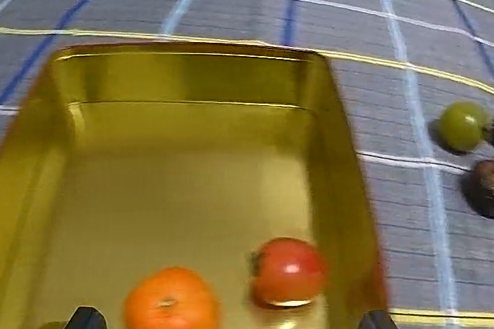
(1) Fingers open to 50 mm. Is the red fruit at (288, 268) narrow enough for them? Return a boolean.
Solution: true
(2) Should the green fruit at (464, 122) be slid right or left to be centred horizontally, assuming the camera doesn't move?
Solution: left
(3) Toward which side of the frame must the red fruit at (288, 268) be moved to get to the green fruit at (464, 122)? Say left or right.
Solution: right
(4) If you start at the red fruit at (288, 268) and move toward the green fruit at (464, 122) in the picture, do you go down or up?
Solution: up
